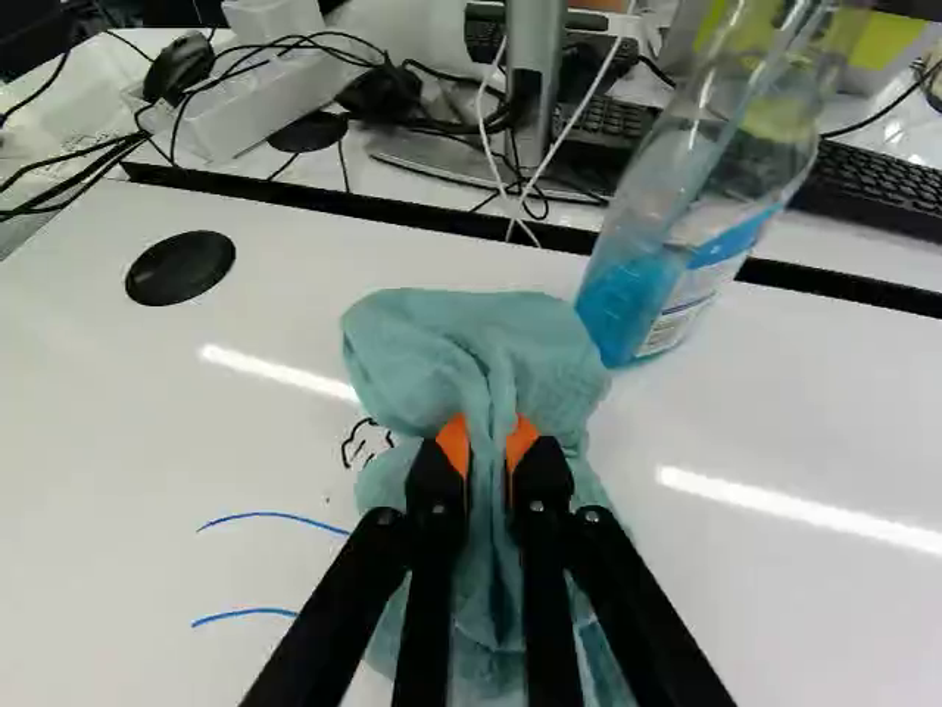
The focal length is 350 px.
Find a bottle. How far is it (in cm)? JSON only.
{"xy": [724, 158], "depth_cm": 14.0}
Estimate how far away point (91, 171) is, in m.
0.44
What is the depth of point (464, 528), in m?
0.12
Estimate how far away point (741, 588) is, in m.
0.18
